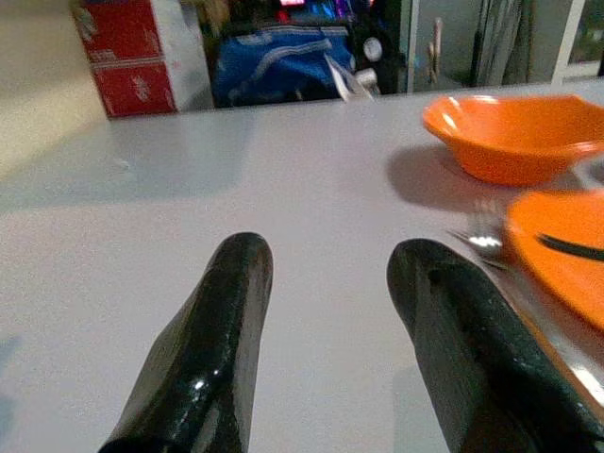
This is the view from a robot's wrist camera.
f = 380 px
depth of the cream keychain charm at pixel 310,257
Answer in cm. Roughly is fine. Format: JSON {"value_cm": null}
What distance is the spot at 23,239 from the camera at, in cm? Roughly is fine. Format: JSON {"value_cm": 35}
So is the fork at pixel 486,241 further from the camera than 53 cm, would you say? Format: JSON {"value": false}
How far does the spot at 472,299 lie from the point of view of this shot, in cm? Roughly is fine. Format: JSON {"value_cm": 7}
